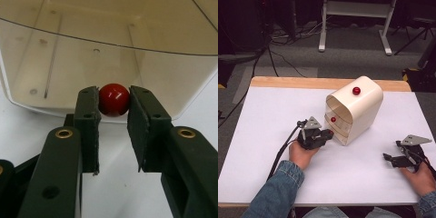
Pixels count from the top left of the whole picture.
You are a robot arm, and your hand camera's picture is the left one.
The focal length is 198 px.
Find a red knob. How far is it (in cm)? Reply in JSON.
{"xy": [113, 99], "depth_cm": 10.4}
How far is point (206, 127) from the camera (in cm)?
17.9
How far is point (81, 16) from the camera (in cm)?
25.9
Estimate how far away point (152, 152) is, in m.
0.084
